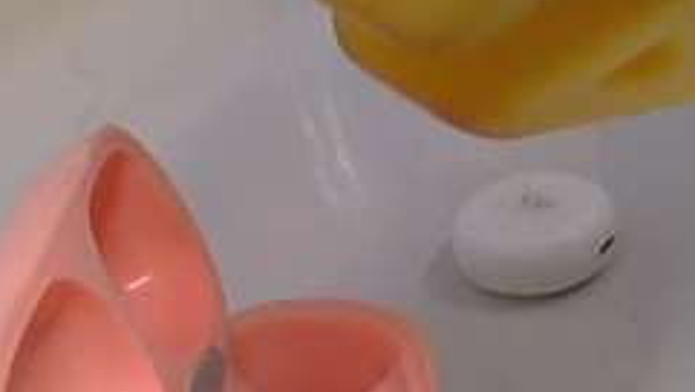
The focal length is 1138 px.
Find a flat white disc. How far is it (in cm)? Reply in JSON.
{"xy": [538, 237], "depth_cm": 32.9}
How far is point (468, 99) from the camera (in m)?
0.069
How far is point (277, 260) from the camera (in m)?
0.392
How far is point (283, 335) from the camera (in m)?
0.100
